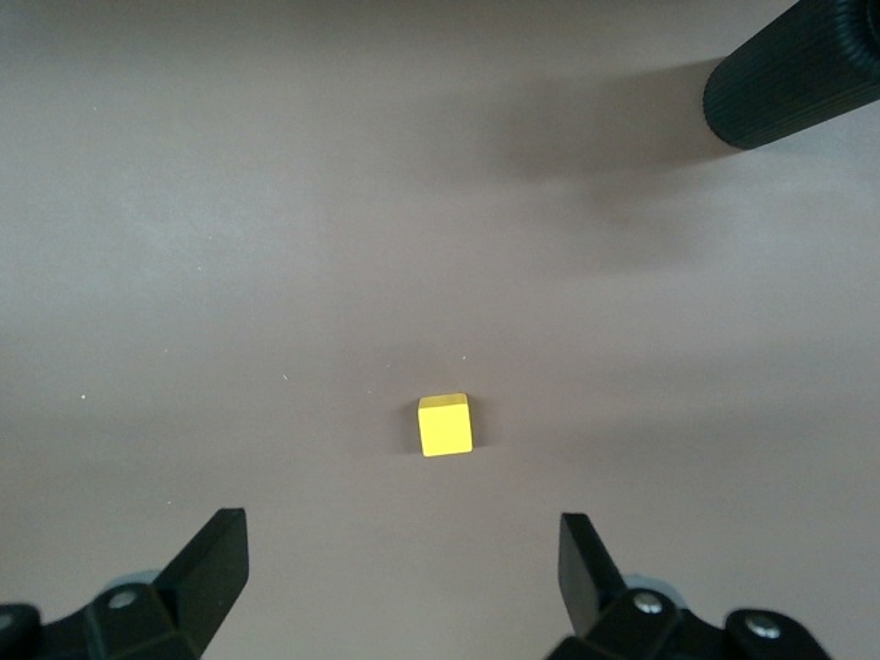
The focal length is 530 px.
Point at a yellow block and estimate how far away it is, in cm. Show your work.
Position in the image: (444, 415)
Edge pixels: (419, 427), (470, 421)
Size in pixels = √((470 − 419)² + (427 − 421)²) = 51 px
Physical size ≈ 5.0 cm
Depth = focal length × physical size / size in pixels = 530 × 5.0 / 51 = 52.0 cm
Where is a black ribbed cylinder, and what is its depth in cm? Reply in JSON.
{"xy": [807, 69], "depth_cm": 38.3}
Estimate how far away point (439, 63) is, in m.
0.528
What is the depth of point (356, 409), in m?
0.571
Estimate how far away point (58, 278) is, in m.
0.554
